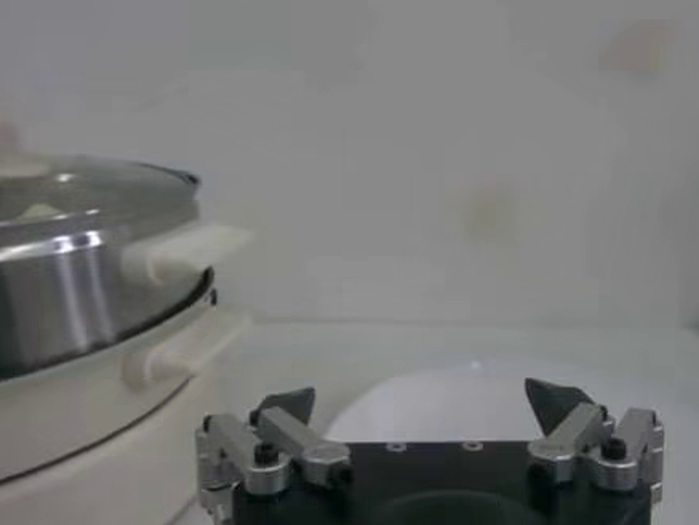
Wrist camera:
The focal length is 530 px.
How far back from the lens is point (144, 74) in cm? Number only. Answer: 62.8
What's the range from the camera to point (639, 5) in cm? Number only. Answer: 53.0
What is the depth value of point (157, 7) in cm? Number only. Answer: 60.0
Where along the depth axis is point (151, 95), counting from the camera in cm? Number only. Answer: 63.6
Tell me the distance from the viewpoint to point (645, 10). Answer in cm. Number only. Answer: 53.0
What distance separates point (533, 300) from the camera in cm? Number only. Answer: 64.5
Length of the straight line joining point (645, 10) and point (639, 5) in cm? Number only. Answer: 0.9
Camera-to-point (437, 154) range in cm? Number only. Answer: 60.7
